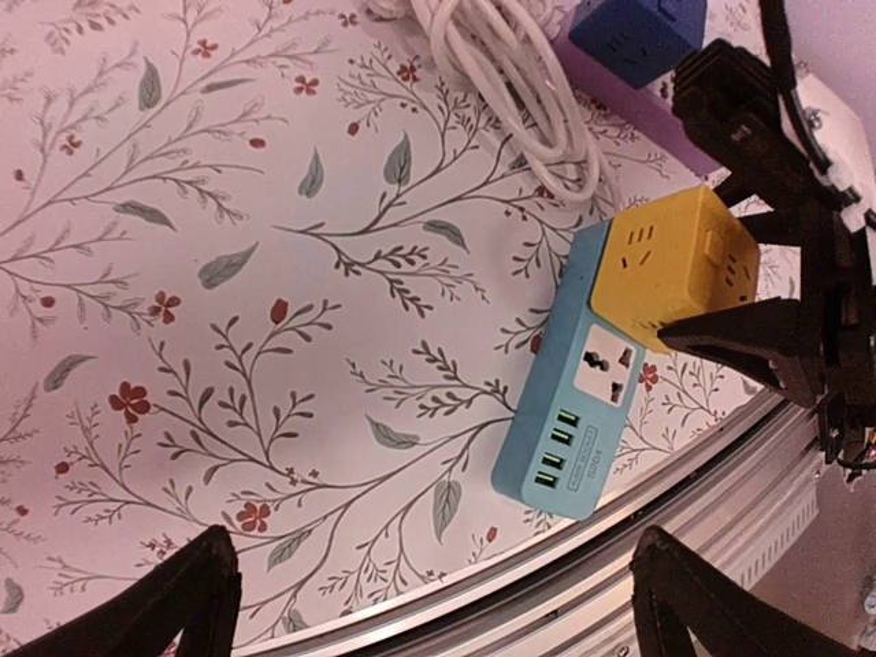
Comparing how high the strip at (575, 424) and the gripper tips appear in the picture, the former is higher.
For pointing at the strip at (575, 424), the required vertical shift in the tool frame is down.
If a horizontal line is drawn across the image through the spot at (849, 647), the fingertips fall above it.
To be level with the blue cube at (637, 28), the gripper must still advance 19 cm.
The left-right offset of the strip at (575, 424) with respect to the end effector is 7 cm right.
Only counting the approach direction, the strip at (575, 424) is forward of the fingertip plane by 11 cm.
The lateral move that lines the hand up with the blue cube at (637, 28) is 11 cm right.
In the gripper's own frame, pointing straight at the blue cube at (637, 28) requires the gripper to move up.
